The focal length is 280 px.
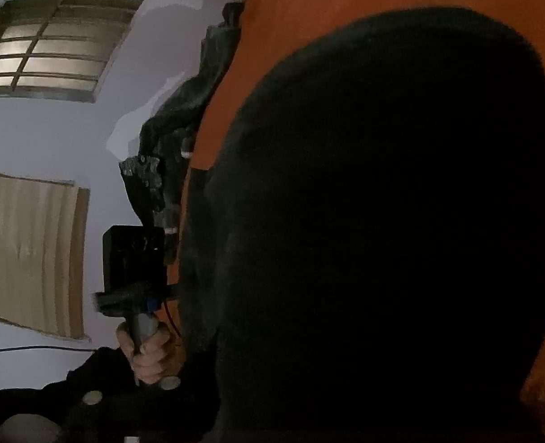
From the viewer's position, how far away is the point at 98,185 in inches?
36.75

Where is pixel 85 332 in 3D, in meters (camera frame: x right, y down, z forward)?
(-0.835, 0.447, 0.937)

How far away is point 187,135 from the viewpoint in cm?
68.8

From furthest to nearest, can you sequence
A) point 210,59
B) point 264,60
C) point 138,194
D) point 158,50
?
point 158,50
point 138,194
point 210,59
point 264,60

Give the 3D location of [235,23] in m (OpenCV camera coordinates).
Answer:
(-0.114, -0.547, 0.617)

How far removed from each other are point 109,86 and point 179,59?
1.028 feet

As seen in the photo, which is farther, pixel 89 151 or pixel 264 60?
pixel 89 151

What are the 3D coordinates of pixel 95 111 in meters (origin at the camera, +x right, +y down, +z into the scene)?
(-0.709, -0.458, 0.882)

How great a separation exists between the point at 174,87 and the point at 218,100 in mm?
646

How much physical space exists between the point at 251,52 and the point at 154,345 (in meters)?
0.457

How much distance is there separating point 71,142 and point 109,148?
0.575ft

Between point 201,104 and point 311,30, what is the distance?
1.667 ft

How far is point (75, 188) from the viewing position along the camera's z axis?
2.791ft

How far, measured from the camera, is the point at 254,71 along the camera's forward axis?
1.147 feet

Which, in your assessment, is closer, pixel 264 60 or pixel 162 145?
pixel 264 60

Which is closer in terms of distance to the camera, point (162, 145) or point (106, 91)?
point (162, 145)

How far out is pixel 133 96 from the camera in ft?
3.104

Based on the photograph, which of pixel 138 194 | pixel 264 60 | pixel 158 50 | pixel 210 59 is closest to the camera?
pixel 264 60

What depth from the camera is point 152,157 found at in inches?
27.55

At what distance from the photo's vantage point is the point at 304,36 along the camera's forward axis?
0.225 m

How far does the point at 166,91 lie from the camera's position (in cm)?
100.4

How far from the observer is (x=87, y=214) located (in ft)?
3.022

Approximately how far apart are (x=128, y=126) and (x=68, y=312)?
2.520ft
